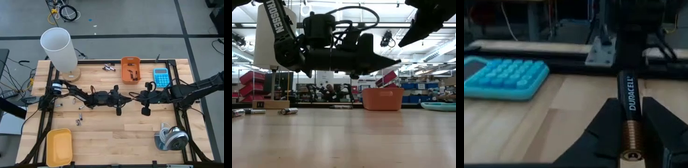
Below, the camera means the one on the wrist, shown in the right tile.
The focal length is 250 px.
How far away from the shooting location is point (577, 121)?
0.32m

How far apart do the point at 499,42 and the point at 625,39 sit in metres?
0.34

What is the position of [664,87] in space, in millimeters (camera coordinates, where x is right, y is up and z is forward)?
(148, -6, 398)

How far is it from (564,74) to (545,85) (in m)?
0.05

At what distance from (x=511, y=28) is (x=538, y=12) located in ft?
1.30

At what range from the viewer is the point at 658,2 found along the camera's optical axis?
371mm

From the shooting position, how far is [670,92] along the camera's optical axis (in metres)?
0.38

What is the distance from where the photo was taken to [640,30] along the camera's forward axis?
0.41 meters

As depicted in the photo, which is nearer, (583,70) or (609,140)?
(609,140)

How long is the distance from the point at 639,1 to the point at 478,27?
3199mm

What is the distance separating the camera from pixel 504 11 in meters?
2.74

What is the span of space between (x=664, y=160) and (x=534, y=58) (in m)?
0.46

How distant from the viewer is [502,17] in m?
2.87

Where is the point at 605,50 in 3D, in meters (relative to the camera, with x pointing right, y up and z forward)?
(0.060, 0.069, 0.497)

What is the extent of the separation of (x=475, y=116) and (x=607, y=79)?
0.710 feet

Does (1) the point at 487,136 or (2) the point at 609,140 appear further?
(1) the point at 487,136

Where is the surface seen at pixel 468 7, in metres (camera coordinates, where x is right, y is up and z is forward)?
(-1.285, 0.923, 3.002)

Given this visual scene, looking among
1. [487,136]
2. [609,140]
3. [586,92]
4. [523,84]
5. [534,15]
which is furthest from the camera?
[534,15]

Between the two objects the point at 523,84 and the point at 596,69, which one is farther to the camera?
the point at 596,69

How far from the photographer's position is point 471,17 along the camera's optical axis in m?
3.14

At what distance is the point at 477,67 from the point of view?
17.31 inches

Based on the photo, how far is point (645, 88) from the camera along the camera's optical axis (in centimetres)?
40.0

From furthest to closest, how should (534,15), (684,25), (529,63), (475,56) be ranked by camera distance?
(684,25) > (534,15) > (475,56) > (529,63)
